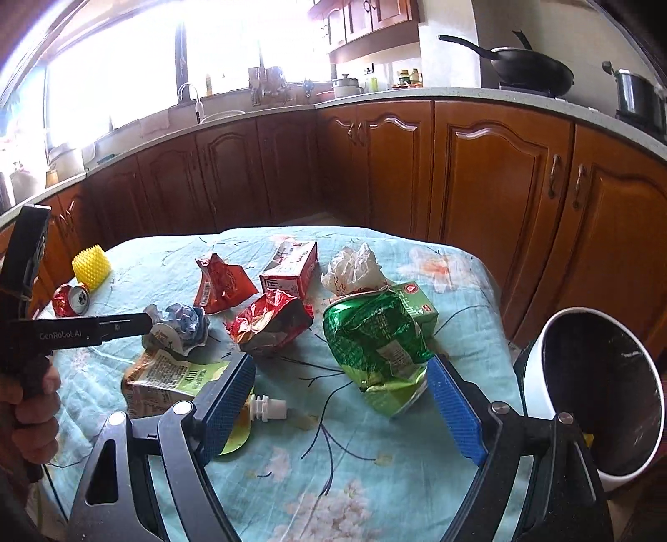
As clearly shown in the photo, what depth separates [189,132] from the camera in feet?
3.556

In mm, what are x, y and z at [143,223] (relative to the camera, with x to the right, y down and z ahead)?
(-1214, -386, 1222)

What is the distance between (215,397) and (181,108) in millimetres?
2105

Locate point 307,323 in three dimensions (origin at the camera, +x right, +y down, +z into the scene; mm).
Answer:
(-24, 30, 202)

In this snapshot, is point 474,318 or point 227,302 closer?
point 474,318

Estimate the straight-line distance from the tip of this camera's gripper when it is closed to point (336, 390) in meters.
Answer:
0.065

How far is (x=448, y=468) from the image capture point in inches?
4.68

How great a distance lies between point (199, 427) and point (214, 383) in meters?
0.025

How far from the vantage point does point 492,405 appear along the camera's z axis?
71 mm

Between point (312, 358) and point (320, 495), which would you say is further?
point (312, 358)

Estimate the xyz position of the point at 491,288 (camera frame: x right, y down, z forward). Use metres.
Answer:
(0.186, 0.004, 0.271)

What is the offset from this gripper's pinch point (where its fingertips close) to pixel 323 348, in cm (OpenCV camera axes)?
(-1.4, 1.7, 8.6)

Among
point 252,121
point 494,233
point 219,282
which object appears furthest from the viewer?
point 252,121

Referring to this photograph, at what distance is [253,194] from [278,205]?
0.598 ft

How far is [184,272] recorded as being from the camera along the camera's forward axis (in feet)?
1.104

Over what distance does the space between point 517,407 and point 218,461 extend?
0.219 m

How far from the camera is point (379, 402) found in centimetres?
14.1

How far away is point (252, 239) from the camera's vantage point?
1.316ft

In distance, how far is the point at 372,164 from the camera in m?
1.050

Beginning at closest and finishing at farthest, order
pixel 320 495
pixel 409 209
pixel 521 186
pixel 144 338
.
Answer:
pixel 320 495 < pixel 144 338 < pixel 521 186 < pixel 409 209

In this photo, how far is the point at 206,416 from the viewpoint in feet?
0.225

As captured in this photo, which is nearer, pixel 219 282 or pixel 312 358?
pixel 312 358

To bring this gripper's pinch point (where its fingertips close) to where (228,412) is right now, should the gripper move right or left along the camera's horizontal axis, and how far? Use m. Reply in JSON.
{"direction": "left", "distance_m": 0.043}

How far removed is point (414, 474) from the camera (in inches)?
4.75

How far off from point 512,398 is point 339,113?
1.364 meters

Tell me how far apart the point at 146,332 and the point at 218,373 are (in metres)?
0.082

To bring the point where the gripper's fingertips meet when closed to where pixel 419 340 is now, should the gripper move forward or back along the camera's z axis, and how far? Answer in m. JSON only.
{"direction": "forward", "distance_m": 0.035}
